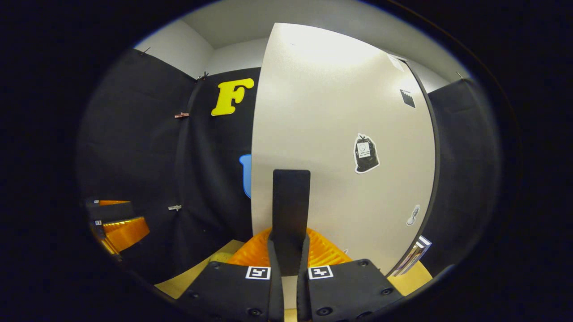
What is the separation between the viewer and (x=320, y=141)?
0.135 meters

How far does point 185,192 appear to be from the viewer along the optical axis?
26.94 inches

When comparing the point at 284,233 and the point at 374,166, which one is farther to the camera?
the point at 374,166

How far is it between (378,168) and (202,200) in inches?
34.13

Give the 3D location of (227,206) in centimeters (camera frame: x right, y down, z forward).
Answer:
(-32.2, 25.5, 68.4)

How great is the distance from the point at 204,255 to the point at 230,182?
665 millimetres

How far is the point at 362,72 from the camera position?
0.424 feet

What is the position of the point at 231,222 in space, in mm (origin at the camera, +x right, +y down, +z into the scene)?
(-310, 357, 685)

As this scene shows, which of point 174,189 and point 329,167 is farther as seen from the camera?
point 174,189

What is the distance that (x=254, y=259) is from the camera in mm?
80

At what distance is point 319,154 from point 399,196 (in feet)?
0.382

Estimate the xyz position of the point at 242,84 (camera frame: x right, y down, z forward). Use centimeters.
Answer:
(-27.9, -56.2, 73.1)

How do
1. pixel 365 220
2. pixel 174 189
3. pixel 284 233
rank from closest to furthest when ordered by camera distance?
pixel 284 233 < pixel 365 220 < pixel 174 189

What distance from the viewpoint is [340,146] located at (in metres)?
0.134

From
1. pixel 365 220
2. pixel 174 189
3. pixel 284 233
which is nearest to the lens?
pixel 284 233

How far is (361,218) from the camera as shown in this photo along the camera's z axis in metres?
0.132

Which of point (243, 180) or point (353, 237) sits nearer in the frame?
point (353, 237)

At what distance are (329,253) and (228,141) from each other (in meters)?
0.748

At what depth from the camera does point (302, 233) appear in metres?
0.108

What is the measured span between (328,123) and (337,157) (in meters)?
0.040

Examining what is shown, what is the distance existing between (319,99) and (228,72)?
3.316ft

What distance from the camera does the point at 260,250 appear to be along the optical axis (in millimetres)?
93

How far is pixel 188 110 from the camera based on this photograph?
29.11 inches
